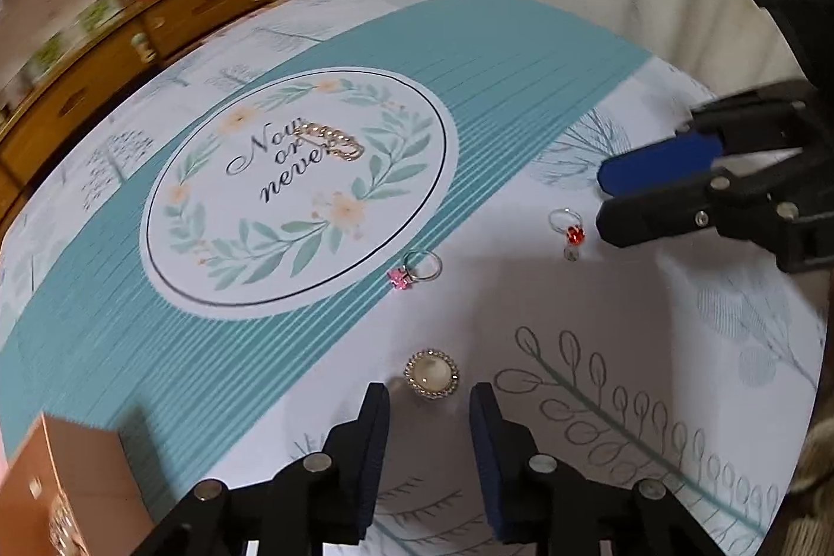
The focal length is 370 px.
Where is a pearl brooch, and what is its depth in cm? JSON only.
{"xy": [431, 374], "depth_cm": 13.4}
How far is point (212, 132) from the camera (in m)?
0.21
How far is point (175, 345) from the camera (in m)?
0.14
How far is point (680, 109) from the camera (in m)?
0.20
